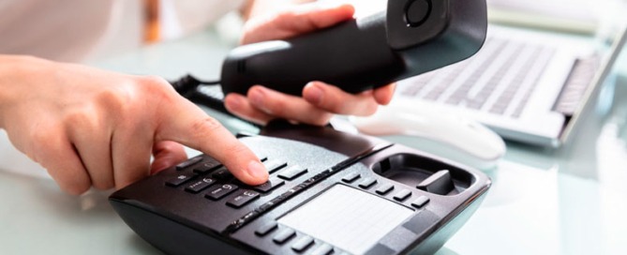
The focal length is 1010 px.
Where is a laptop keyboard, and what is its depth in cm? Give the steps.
Pixel: (485, 79)
Opposite edges: (401, 94), (553, 54)
Span in pixels = sqrt((553 - 401)^2 + (94 - 54)^2) = 157 px
True span: about 18.3 cm
Distance from the camera = focal length * true span / span in pixels = 1010 * 18.3 / 157 = 117.7 cm
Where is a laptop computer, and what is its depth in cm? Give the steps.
Pixel: (519, 84)
Opposite edges: (394, 99), (607, 73)
Span in pixels = sqrt((607 - 394)^2 + (99 - 73)^2) = 215 px
True span: about 24.6 cm
Distance from the camera = focal length * true span / span in pixels = 1010 * 24.6 / 215 = 115.6 cm
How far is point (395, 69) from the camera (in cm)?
93.3
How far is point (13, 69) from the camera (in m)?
0.919
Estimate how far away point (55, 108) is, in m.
0.880
